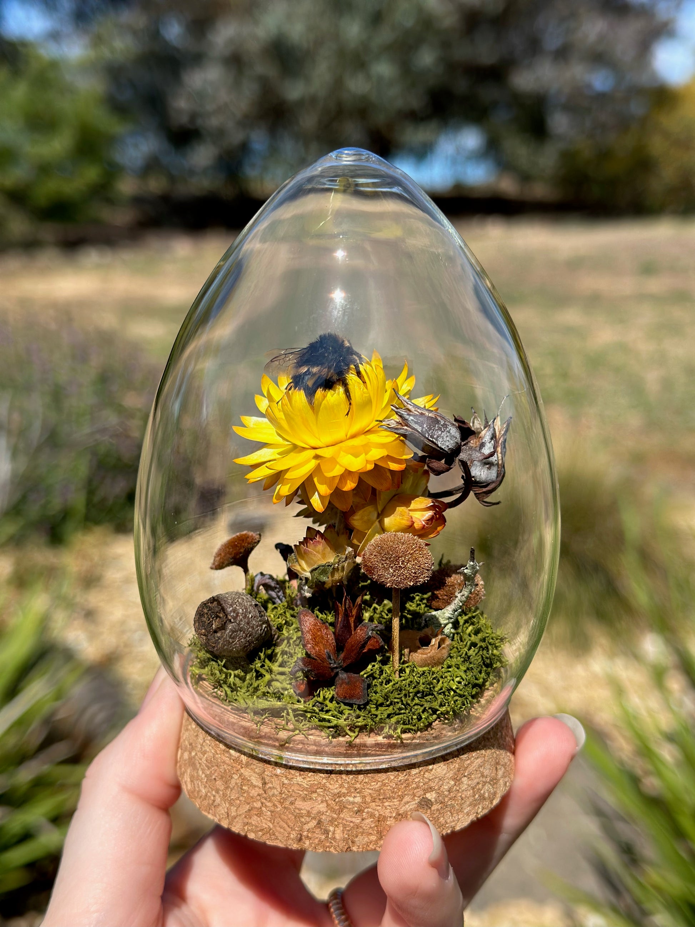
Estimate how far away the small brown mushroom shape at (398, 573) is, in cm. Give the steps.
Endpoints: (432, 556), (394, 674)
Real size ≈ 2.1 cm
Size in the image = √((432 − 394)² + (674 − 556)²) = 124 px
Focal length ≈ 670 px
Depth = focal length × real size / size in the image = 670 × 2.1 / 124 = 11.3 cm
